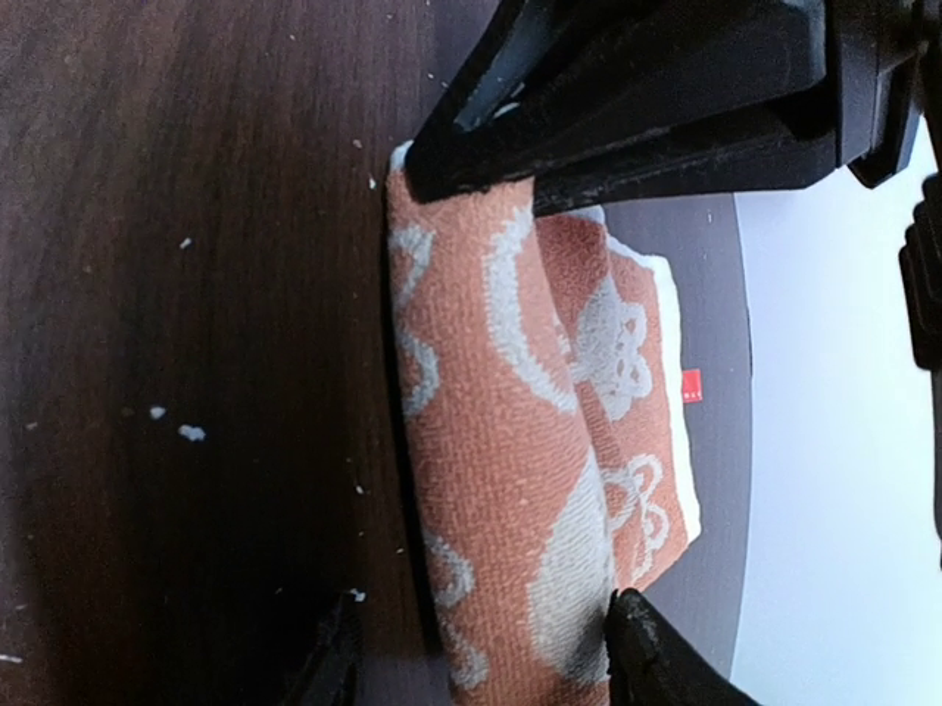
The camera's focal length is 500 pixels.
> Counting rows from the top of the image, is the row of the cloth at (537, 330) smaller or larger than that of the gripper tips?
Smaller.
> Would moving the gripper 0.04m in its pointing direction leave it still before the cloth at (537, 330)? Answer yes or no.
No.
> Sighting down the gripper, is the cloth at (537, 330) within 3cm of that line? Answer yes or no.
No.
